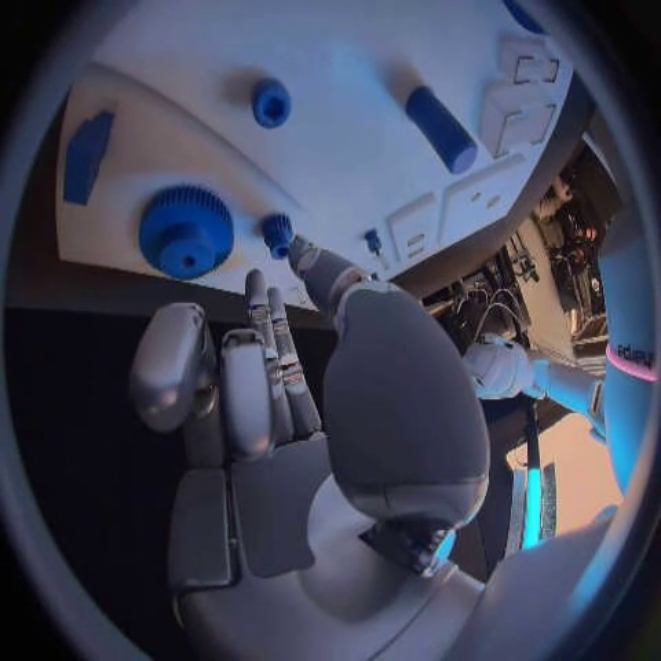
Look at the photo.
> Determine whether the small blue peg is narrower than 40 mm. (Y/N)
Y
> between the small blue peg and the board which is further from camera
the small blue peg
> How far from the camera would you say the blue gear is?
approx. 78 mm
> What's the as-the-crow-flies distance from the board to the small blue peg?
approx. 69 mm
